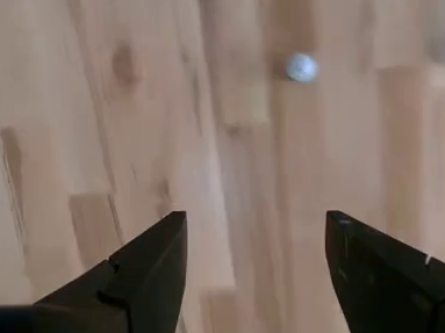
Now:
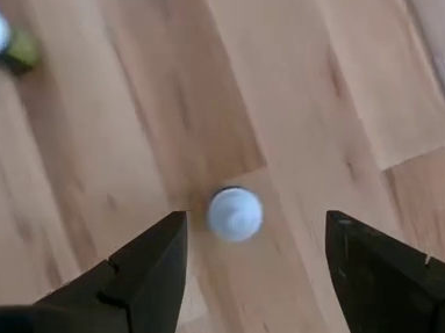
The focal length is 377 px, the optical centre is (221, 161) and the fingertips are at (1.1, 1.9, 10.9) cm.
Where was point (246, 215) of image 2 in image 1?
[307, 70]
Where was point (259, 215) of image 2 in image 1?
[314, 71]
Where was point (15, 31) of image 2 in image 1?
out of view
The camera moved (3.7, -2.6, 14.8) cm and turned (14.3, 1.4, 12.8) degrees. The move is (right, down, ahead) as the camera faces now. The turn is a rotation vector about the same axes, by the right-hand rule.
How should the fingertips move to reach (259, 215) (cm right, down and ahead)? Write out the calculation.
In image 1: (314, 71)
Lens distortion: small
Without the rotation = (314, 71) rotated by (-14.3, -1.4, -12.8) degrees = (290, 150)
Parallax in y = 150 - 215 = -65 px
Pixels from centre = 150 - 161 = -11 px
Depth = (focal length · move down - pixels from centre · move ahead) / parallax = (377 · (-2.6) - (-11) · 14.8) / (-65) = (-980.2 - (-162.8)) / (-65) = -817.4 / (-65) = 12.6 cm
Right of the camera = (x - centre x) · depth / focal length = (259 - 221) · 12.6 / 377 = 1.3 cm
Down from the camera = (y - centre y) · depth / focal length = (215 - 161) · 12.6 / 377 = 1.8 cm
From the fingertips = (right, down, depth) - fingertips = (1.3, 1.8, 12.6) - (1.1, 1.9, 10.9) = (0.2, -0.1, 1.7) cm
Is that point where the fingertips would close? no
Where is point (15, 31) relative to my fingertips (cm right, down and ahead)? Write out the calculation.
In image 1: out of view, so can't triangulate
Depth ≈ 13.9 cm
Right of the camera = (x - centre x) · depth / focal length = (15 - 221) · 13.9 / 377 = -7.6 cm
Down from the camera = (y - centre y) · depth / focal length = (31 - 161) · 13.9 / 377 = -4.8 cm
From the fingertips = (right, down, depth) - fingertips = (-7.6, -4.8, 13.9) - (1.1, 1.9, 10.9) = (-8.7, -6.7, 3.0) cm
Is that point where the fingertips would close? no
